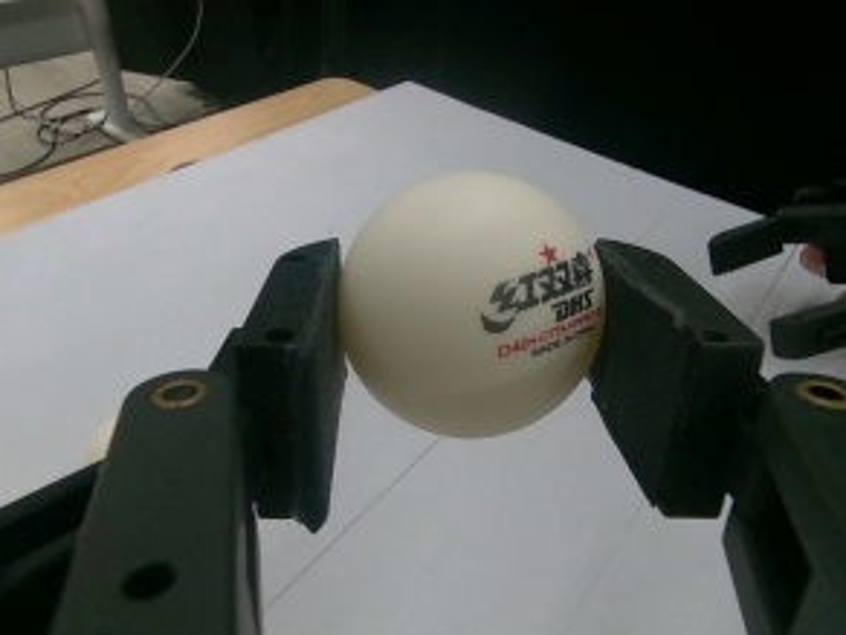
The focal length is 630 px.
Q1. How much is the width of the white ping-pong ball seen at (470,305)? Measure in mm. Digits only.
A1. 43

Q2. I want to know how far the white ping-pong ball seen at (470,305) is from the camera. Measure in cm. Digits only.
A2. 9.5

